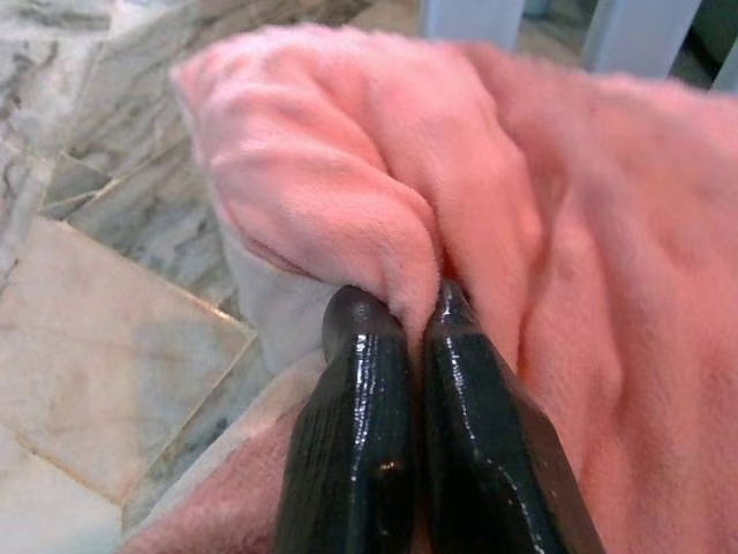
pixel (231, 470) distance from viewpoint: 7.8 cm.
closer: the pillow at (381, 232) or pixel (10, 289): The pillow at (381, 232).
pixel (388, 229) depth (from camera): 9.0 cm.
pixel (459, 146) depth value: 11.3 cm.
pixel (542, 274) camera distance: 10.4 cm.
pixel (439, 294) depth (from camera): 8.8 cm.
